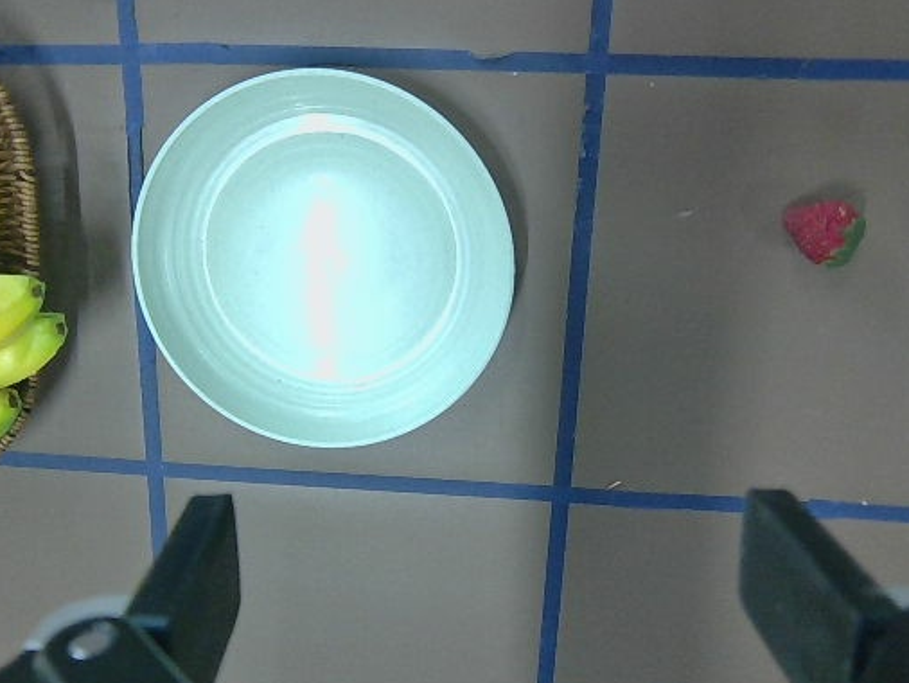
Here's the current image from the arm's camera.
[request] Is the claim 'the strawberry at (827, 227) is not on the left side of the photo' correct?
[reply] yes
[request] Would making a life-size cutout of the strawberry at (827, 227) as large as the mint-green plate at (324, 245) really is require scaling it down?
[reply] no
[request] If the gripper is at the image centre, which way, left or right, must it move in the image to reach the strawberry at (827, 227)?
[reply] right
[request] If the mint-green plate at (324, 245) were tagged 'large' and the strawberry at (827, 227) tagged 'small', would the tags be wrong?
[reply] no
